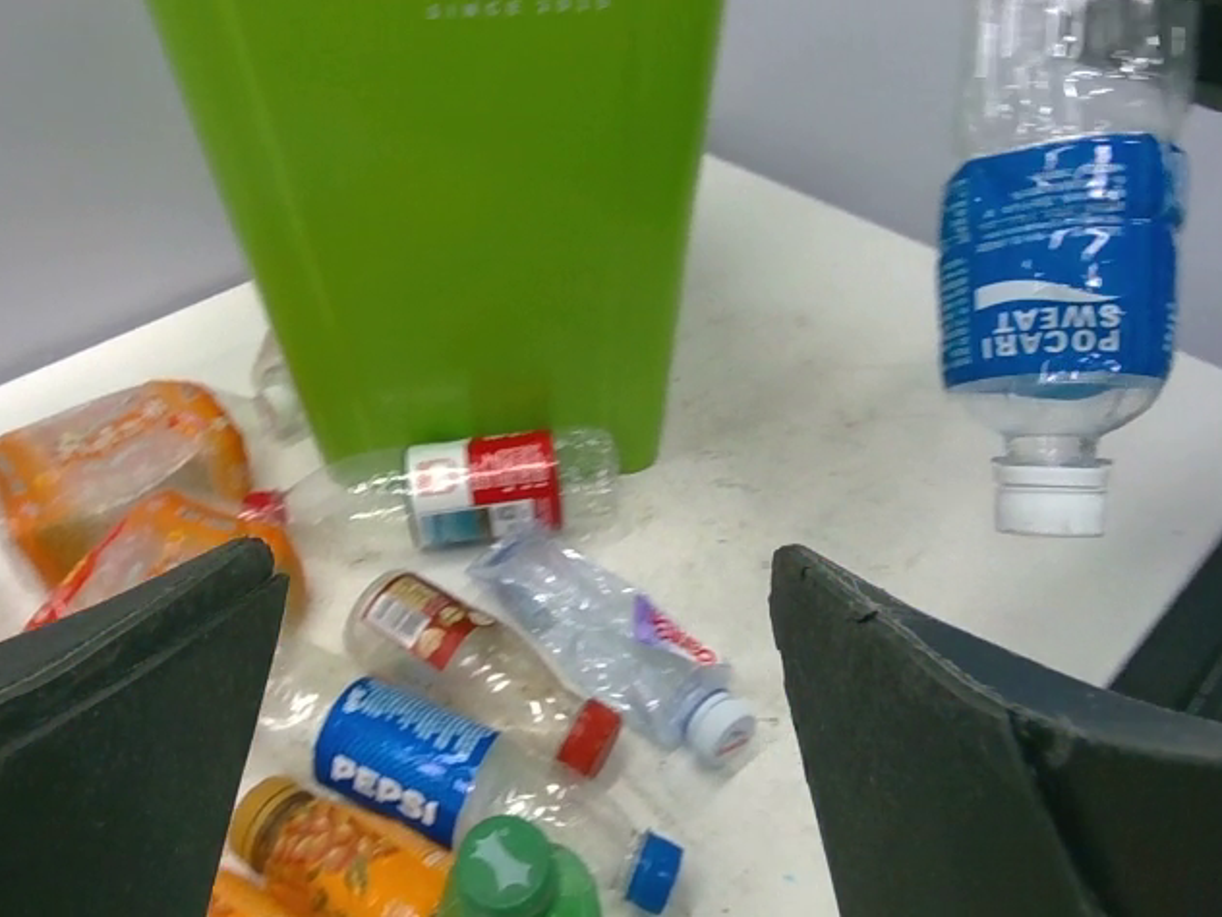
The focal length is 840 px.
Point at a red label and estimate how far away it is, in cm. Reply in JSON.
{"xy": [509, 461], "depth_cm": 49.5}
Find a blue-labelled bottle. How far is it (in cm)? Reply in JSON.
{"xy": [1062, 211], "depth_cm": 23.2}
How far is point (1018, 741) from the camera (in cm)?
6.9
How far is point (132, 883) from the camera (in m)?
0.098
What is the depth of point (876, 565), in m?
0.510
